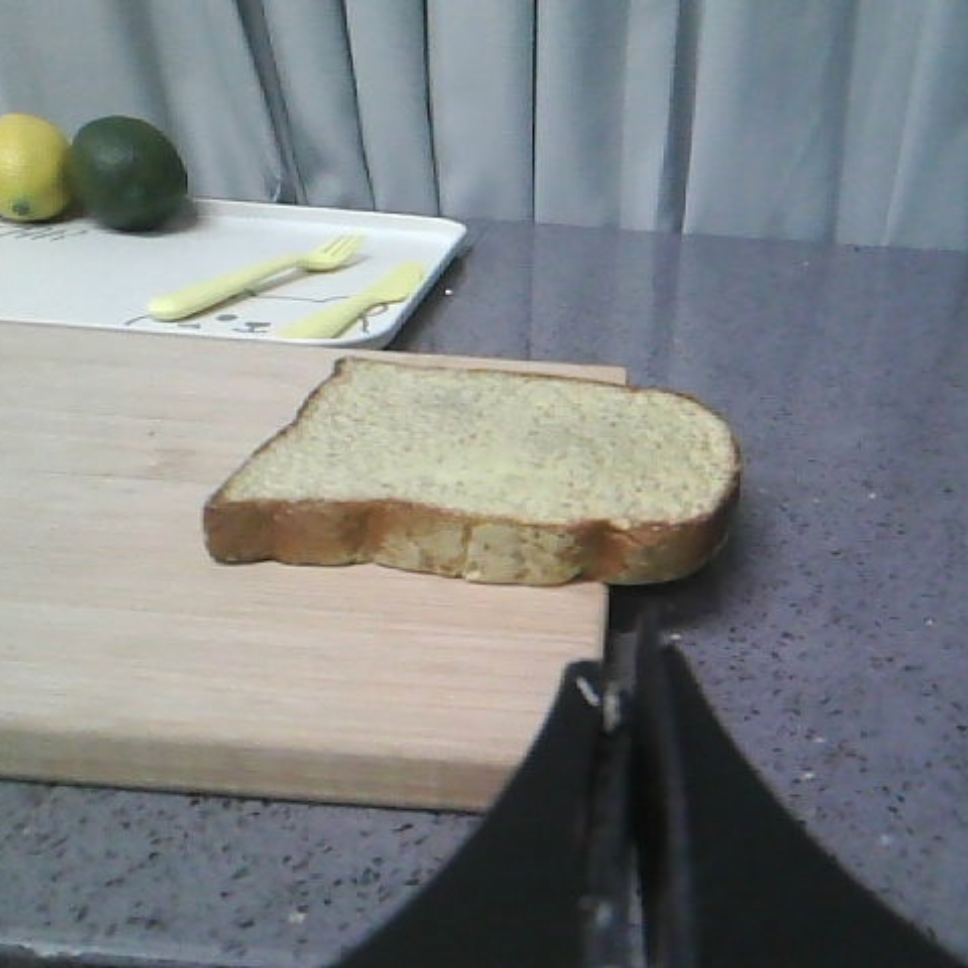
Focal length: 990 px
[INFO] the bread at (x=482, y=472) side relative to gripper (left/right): left
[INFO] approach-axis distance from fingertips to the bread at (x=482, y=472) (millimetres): 166
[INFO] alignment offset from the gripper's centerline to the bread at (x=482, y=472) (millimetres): left 40, then down 32
